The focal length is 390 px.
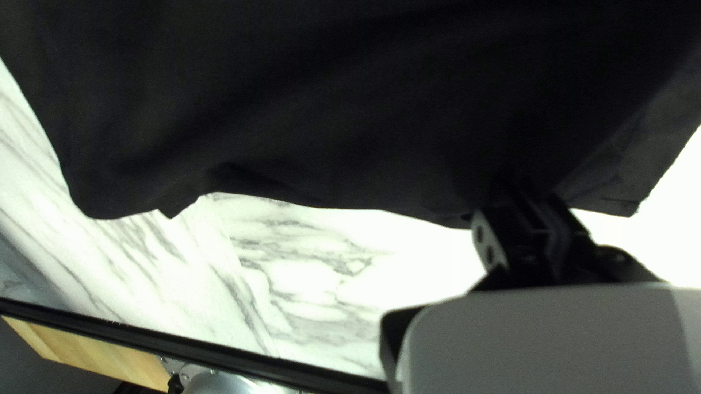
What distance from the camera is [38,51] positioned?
8.22 inches

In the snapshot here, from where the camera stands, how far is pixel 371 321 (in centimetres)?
27.7

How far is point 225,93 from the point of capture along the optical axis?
0.180 metres

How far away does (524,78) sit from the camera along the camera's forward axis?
0.468 ft

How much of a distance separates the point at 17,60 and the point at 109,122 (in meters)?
0.067

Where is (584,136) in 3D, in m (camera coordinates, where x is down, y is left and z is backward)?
(-0.025, -0.083, -0.140)

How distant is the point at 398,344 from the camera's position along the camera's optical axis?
0.092m

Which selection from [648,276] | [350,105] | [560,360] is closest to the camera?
[560,360]

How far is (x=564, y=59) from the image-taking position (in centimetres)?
13.6

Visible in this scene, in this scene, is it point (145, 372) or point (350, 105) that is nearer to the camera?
point (350, 105)

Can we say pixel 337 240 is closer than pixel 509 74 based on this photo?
No

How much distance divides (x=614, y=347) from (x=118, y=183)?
0.239m

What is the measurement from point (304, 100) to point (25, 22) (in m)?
0.158

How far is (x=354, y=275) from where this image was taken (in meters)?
0.254

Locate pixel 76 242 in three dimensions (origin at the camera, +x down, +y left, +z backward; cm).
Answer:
(3.1, 23.8, -34.0)

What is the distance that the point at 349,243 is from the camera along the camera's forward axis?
0.238 meters

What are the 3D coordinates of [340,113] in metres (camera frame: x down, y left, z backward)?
(-0.040, 0.005, -0.168)

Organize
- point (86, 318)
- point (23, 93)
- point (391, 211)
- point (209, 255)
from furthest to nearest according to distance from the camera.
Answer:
point (86, 318) → point (209, 255) → point (23, 93) → point (391, 211)

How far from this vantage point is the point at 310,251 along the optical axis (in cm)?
25.3

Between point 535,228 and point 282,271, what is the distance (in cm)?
19.3

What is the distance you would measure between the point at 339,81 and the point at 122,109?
12.1cm

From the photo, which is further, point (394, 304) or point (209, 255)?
point (209, 255)

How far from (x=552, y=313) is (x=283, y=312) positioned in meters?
0.257
